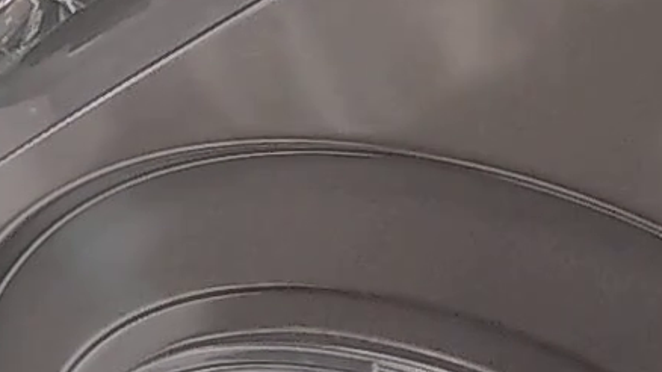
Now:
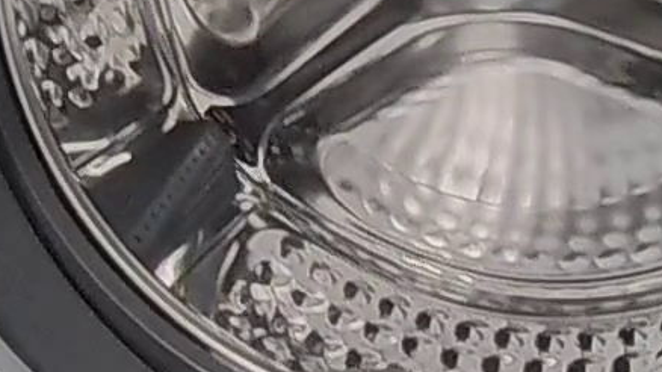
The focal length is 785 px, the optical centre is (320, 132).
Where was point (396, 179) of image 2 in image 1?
out of view
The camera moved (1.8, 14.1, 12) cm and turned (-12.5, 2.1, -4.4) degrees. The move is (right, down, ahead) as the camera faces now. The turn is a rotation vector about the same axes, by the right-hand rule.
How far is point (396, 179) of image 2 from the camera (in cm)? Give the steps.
Same point in image 1: out of view, so can't triangulate
Estimated depth ≈ 52.0 cm
